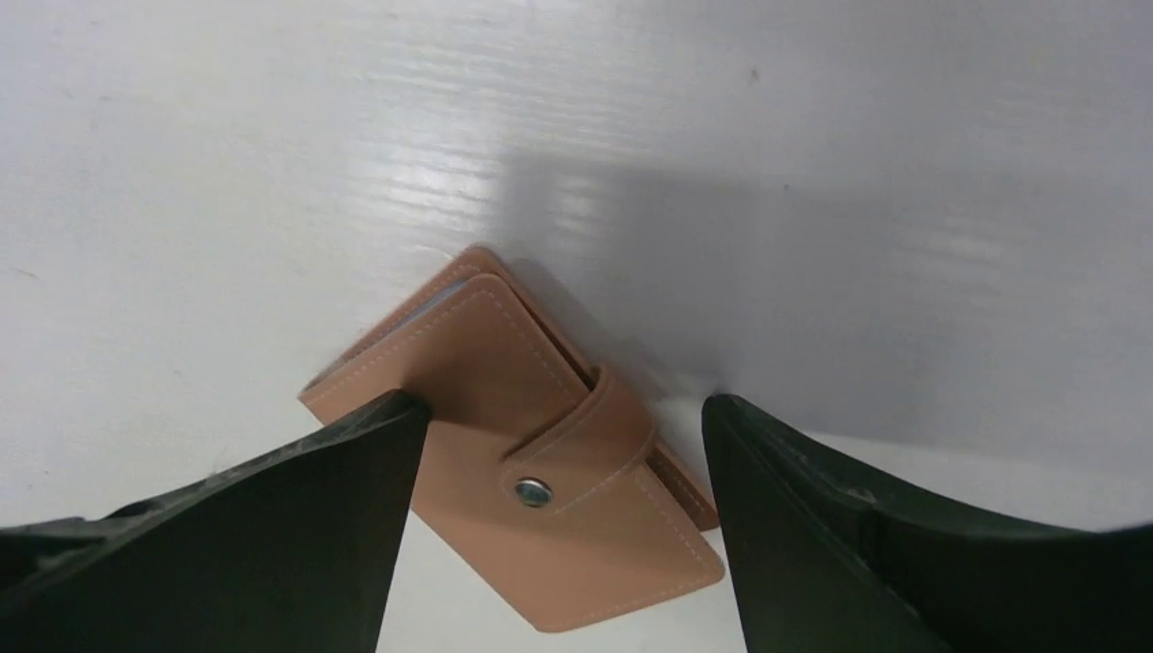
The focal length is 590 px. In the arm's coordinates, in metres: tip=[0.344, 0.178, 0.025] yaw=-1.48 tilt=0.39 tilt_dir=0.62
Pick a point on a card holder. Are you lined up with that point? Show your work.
Card holder: pixel (558, 495)
Where the gripper would land: (562, 396)
Offset right in the picture ~ 0.002 m
Offset up in the picture ~ -0.025 m
Picture right, in the arm's axes = (cos(yaw), sin(yaw)) = (cos(-1.48), sin(-1.48)) = (0.091, -0.996)
Picture up, in the arm's axes = (-sin(yaw), cos(yaw)) = (0.996, 0.091)
Move = offset right * picture right + offset up * picture up = 0.002 * (0.091, -0.996) + (-0.025) * (0.996, 0.091) = (-0.025, -0.004) m
New position = tip + move = (0.344, 0.178) + (-0.025, -0.004) = (0.319, 0.174) m
Length of the move = sqrt((-0.025)**2 + (-0.004)**2) = 0.025 m
Lined up (within 0.02 m)? 0.025 >= 0.02, so no
